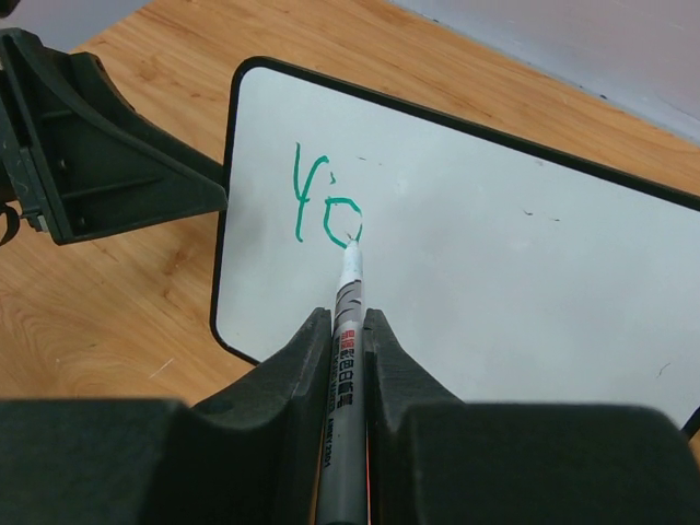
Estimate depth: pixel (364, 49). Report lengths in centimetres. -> Around 55.2 cm.
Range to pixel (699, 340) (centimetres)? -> Roughly 21.8 cm from the viewpoint.
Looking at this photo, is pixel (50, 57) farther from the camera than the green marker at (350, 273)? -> Yes
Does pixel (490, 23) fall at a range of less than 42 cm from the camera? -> No
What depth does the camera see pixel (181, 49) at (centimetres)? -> Estimated at 56.1 cm.
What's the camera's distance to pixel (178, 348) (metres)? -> Approximately 0.381 m.
